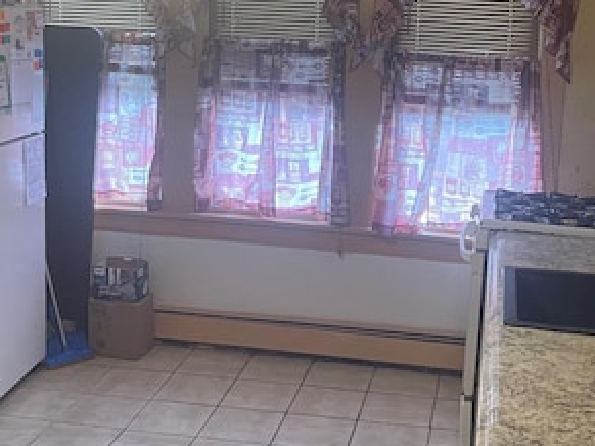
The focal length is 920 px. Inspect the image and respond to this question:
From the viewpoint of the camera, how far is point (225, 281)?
4435mm

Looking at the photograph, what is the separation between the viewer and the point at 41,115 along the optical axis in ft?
12.7

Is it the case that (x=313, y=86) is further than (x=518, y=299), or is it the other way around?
(x=313, y=86)

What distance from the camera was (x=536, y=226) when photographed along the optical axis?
3.24 m

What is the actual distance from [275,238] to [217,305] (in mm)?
448

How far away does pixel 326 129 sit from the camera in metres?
4.17

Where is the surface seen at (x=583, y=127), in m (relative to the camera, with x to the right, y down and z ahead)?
(1.24, -0.41, 3.95)

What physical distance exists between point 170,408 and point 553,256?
5.77 ft

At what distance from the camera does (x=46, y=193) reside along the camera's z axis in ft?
13.6

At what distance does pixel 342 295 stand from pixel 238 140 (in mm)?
872

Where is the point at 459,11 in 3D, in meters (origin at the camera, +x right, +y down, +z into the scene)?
(0.71, -0.93, 3.97)

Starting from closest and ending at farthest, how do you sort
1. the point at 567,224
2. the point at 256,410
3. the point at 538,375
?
the point at 538,375, the point at 567,224, the point at 256,410

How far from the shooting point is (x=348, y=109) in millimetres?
4150

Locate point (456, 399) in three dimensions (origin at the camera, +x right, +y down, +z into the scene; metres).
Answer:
(0.69, 0.75, 4.04)

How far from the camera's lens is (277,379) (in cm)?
420

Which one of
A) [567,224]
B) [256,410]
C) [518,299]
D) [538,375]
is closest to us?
[538,375]

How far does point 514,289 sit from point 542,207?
1.06m

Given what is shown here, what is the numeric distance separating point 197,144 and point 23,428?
144 centimetres

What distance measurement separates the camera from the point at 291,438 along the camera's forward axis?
364 centimetres

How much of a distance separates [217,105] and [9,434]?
166 centimetres

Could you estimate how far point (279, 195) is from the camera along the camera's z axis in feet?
14.1

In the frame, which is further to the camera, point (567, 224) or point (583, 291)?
point (567, 224)

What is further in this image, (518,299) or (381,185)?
(381,185)
